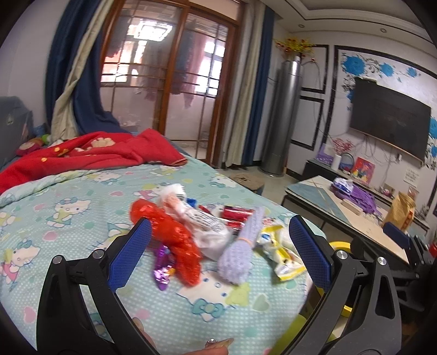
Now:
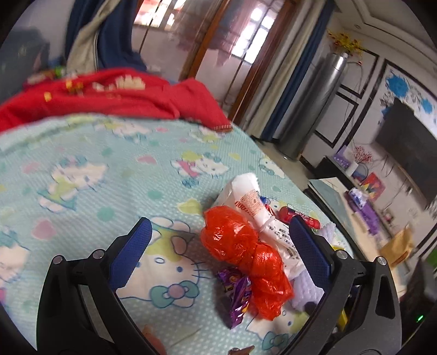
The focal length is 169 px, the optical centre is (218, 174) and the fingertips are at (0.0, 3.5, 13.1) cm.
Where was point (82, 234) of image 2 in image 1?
[74, 236]
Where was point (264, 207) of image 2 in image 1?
[182, 202]
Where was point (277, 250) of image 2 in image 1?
[193, 229]
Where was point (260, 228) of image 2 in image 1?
[180, 216]
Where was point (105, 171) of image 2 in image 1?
[89, 203]
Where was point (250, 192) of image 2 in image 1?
[169, 193]
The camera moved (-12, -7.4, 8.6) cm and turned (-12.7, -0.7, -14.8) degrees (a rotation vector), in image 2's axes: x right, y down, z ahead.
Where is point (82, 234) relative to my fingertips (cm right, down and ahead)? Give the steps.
Match in image 1: (74, 236)
Lens distortion: too large to triangulate
Estimated depth ≈ 13.7 cm
Right of the camera ≈ -15.7 cm
Down from the camera ≈ 7.0 cm
From the fingertips = (right, down, depth) − fingertips = (-15.7, 7.0, 13.7) − (0.0, 3.5, 13.1) = (-15.7, 3.5, 0.6) cm
Between the fingers? no
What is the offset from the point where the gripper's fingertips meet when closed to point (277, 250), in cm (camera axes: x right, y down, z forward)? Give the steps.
Match in image 1: (193, 229)
Lens distortion: too large to triangulate
Estimated depth ≈ 17.0 cm
Right of the camera ≈ 6.8 cm
Down from the camera ≈ 8.7 cm
From the fingertips = (right, down, depth) − fingertips = (6.8, 8.7, 17.0) − (0.0, 3.5, 13.1) = (6.8, 5.2, 3.9) cm
Between the fingers? no
